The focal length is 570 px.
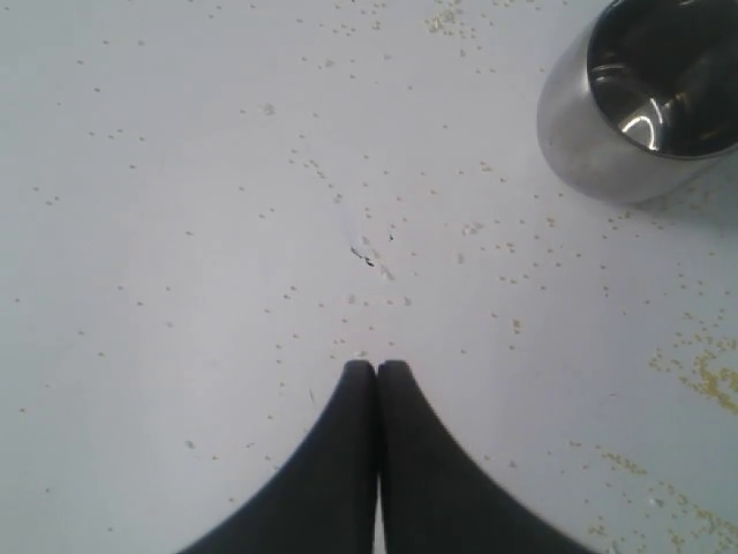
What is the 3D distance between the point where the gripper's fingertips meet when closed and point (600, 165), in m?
0.145

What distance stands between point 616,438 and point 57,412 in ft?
0.845

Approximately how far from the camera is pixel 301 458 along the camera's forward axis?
0.262 ft

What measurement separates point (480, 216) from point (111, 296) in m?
0.182

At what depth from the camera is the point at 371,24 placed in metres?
0.288

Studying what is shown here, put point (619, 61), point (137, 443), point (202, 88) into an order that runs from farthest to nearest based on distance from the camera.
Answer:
1. point (202, 88)
2. point (137, 443)
3. point (619, 61)

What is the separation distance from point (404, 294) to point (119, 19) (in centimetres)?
20.3

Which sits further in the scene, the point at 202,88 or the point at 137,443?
the point at 202,88

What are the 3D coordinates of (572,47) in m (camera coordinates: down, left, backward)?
(-0.077, -0.078, -0.217)

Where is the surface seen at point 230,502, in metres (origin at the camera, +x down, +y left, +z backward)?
(0.114, 0.062, -0.261)

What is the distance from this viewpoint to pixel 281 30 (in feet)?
0.952

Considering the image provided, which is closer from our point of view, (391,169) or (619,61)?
(619,61)

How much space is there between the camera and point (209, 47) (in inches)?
11.45

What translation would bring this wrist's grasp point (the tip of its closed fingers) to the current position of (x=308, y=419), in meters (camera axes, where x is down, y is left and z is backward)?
(0.046, 0.029, -0.144)

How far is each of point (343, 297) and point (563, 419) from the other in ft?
0.376

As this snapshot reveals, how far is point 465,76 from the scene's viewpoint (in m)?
0.283

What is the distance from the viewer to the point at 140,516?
26.2cm

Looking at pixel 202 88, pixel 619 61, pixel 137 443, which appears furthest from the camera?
pixel 202 88

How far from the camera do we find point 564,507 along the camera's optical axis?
0.834 ft

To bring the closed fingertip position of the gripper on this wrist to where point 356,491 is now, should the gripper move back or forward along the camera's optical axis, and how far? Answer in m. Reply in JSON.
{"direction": "back", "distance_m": 0.048}

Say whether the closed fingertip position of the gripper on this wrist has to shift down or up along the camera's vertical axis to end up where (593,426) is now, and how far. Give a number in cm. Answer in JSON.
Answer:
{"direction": "down", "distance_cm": 4.7}

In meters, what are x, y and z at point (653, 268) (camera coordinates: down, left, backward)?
(0.008, -0.133, -0.266)

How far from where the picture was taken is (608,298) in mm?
265

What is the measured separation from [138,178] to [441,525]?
0.851 feet

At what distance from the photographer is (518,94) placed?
0.280m

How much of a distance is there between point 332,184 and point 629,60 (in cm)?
14.1
